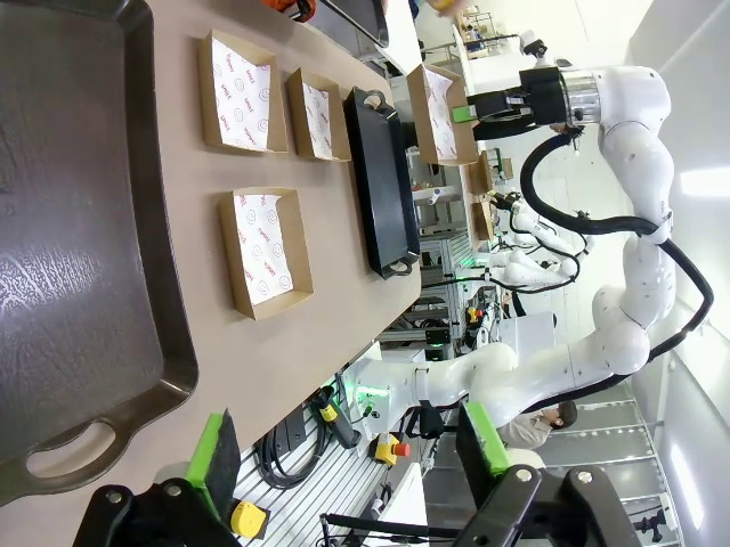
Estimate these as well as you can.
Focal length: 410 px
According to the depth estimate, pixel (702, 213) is two hundred thirty centimetres from the camera.
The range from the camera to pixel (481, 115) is fifty-six centimetres.
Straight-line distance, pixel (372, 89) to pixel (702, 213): two hundred eighty-eight centimetres.
